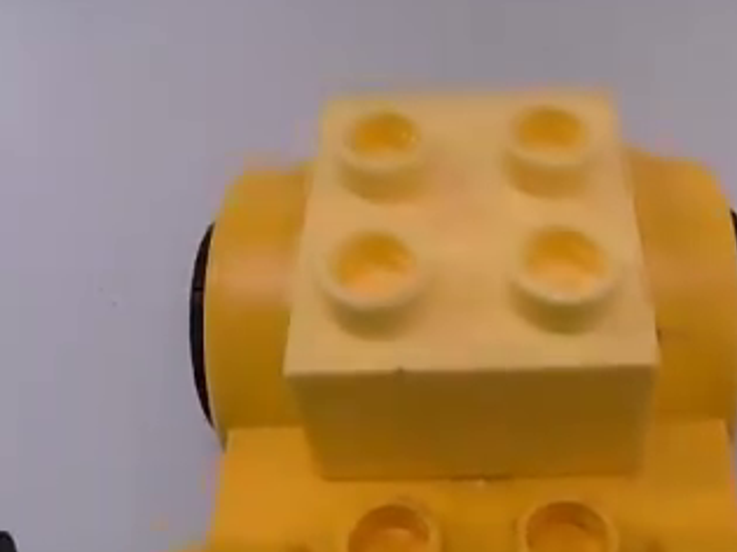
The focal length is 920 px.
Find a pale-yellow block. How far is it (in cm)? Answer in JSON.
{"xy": [471, 337], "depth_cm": 8.0}
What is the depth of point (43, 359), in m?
0.127
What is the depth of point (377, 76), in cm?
16.6
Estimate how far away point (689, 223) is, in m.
0.097
